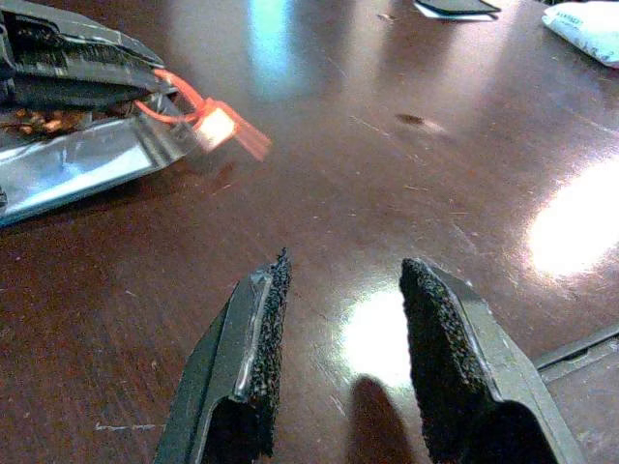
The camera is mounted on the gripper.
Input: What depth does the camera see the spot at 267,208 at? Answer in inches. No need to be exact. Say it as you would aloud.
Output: Seven inches.
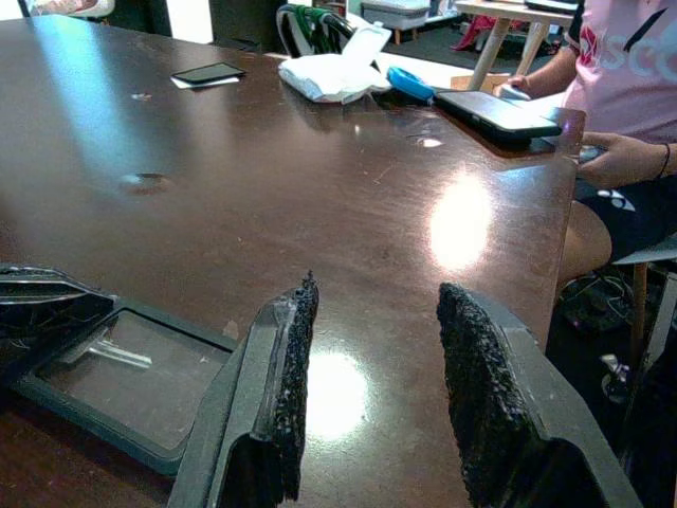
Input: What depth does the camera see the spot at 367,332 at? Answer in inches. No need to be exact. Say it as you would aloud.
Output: Nine inches.
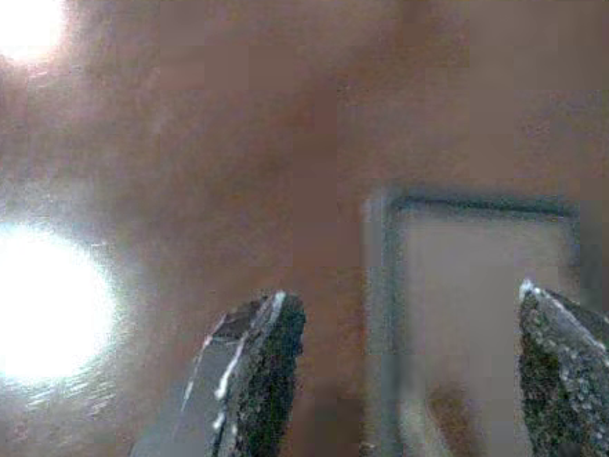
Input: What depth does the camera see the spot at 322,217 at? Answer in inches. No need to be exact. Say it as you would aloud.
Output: Six inches.
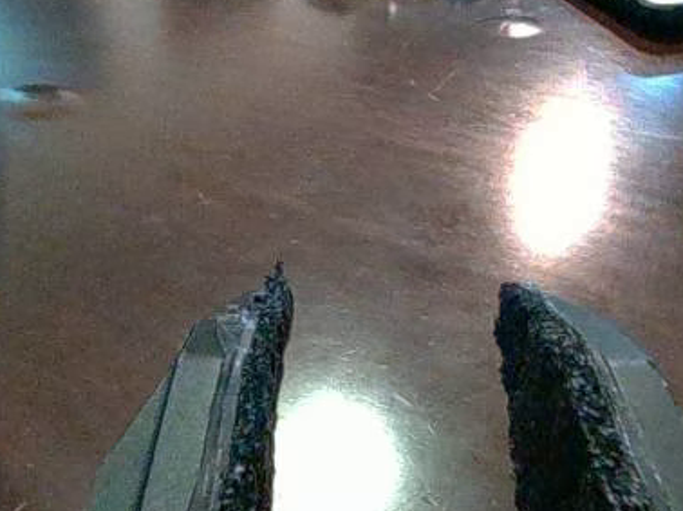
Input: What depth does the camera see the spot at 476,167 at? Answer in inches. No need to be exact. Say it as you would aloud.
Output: Twelve inches.
